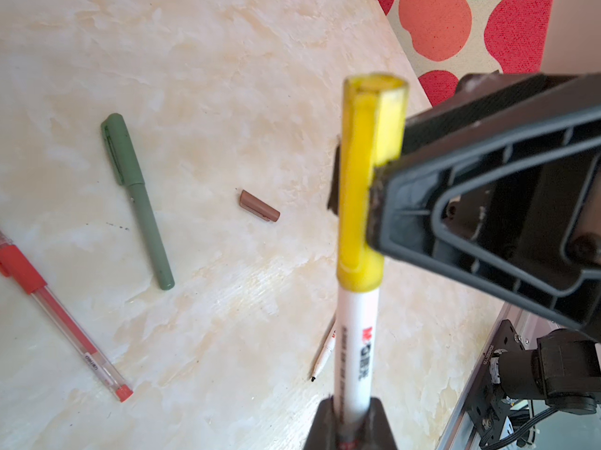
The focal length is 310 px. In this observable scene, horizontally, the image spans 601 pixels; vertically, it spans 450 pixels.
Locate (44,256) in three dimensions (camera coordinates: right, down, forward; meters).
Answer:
(-0.164, 0.020, 0.234)

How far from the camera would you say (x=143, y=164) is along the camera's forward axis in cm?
28.6

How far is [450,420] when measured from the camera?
1.196 ft

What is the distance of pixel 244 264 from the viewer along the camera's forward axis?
0.983ft

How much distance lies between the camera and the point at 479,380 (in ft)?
1.332

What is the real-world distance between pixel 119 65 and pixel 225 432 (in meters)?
0.302

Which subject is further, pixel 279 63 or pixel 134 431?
pixel 279 63

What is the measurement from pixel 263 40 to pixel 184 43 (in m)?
0.106

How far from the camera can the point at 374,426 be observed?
0.076 metres

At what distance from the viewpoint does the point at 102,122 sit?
276mm

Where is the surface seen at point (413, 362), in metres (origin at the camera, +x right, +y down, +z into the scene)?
(0.140, 0.159, 0.364)

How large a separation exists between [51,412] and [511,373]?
0.491 m

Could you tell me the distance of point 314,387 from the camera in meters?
0.292

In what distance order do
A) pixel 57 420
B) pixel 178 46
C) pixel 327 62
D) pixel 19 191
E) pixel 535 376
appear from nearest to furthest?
pixel 57 420
pixel 19 191
pixel 178 46
pixel 535 376
pixel 327 62

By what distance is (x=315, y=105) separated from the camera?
16.75 inches

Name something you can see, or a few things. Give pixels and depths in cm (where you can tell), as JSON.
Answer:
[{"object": "dark green pen", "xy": [139, 203], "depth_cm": 26.6}, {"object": "red pen", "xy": [33, 284], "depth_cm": 22.1}, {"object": "yellow cap", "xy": [370, 178]}, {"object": "white pen", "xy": [356, 342], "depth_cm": 7.0}, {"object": "maroon-brown cap", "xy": [259, 206], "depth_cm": 31.8}]

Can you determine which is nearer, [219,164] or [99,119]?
[99,119]

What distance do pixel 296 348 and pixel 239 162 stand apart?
182 millimetres
